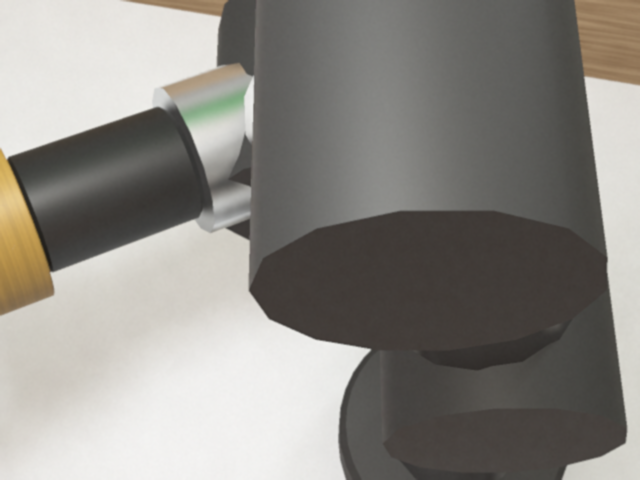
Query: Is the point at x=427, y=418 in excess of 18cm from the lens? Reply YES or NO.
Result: YES
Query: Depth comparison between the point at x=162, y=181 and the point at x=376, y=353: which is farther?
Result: The point at x=376, y=353 is farther.
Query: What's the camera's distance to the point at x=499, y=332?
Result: Looks like 32.8cm.
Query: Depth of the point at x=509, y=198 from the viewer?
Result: 26.0cm or so.
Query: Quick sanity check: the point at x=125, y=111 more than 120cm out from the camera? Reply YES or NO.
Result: NO
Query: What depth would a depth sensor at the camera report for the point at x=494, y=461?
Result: I'd estimate 46.5cm.
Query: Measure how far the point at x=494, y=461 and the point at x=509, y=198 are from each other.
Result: Roughly 23.2cm in a straight line.
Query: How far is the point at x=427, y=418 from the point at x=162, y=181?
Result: Best guess: 17.1cm.
